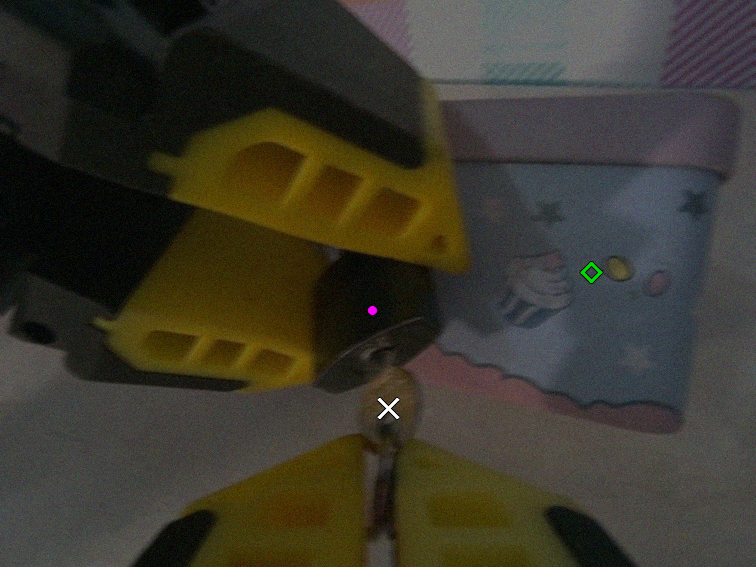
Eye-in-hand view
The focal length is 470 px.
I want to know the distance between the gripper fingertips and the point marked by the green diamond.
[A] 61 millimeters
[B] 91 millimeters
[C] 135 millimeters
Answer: A
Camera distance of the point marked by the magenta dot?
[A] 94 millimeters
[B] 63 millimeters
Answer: A
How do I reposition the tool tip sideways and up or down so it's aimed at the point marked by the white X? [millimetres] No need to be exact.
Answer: right by 1 millimeter, then up by 13 millimeters
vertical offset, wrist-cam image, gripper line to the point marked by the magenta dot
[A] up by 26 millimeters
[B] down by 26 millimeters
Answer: A
